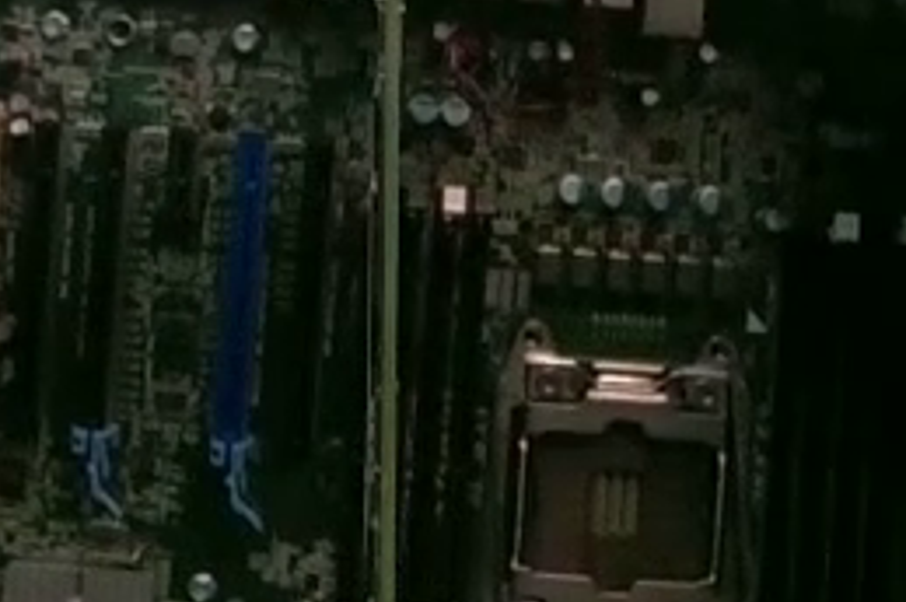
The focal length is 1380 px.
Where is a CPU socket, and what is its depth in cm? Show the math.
Pixel: (613, 449)
Edge pixels: (510, 502), (727, 505)
Span in pixels = √((727 − 510)² + (505 − 502)²) = 217 px
True span ≈ 6.4 cm
Depth = focal length × true span ÷ span in pixels = 1380 × 6.4 ÷ 217 = 40.7 cm
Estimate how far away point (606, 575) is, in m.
0.406
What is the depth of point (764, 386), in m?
0.410
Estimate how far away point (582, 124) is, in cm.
41.6
